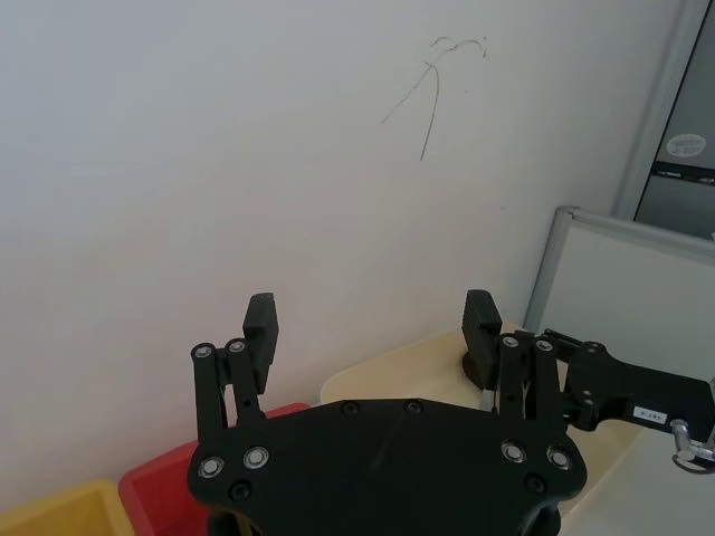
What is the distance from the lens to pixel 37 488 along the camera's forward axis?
0.350 meters

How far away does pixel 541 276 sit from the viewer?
888 mm

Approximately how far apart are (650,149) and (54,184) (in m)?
0.974

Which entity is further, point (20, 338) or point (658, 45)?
point (658, 45)

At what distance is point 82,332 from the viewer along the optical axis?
340 mm

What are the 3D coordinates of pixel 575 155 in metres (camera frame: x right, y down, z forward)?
(0.391, -0.203, 0.777)

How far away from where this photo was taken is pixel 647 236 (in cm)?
71.3

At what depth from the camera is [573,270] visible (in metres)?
0.833

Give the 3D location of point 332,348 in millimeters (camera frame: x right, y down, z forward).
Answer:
(-31, 101, 563)

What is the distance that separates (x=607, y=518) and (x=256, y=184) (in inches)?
21.51

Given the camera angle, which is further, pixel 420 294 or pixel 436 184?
pixel 420 294

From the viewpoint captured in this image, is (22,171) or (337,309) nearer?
(22,171)

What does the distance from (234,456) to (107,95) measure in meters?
0.289

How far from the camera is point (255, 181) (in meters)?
0.405

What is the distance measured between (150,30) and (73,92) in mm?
68

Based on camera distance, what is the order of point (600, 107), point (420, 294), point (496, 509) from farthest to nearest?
1. point (600, 107)
2. point (420, 294)
3. point (496, 509)

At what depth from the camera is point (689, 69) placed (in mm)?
779

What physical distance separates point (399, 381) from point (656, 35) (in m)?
0.757

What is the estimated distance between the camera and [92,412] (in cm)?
36.3

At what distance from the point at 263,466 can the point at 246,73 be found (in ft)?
1.101

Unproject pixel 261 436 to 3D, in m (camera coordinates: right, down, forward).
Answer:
(-0.026, 0.046, 0.120)

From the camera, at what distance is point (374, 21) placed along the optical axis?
16.82 inches

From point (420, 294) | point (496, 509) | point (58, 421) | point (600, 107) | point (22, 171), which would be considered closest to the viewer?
point (496, 509)
